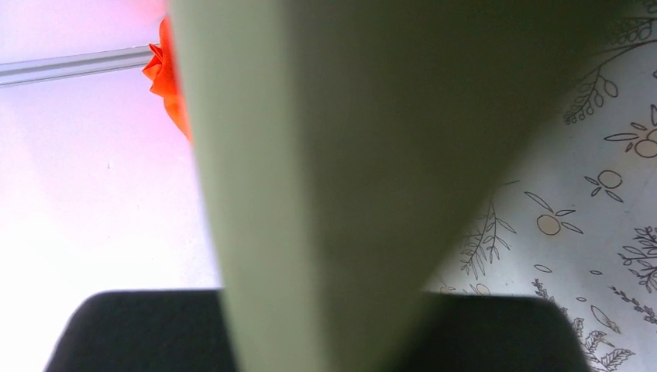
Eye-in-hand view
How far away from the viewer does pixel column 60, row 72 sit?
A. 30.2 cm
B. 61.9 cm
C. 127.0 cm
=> B
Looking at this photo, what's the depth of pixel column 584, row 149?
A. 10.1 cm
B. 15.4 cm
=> A
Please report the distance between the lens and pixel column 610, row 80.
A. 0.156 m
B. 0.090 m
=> B
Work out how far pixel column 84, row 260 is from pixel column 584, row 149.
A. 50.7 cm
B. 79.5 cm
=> B
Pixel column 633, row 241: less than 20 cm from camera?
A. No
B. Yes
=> B
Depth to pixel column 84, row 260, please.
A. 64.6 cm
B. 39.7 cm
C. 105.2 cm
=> A
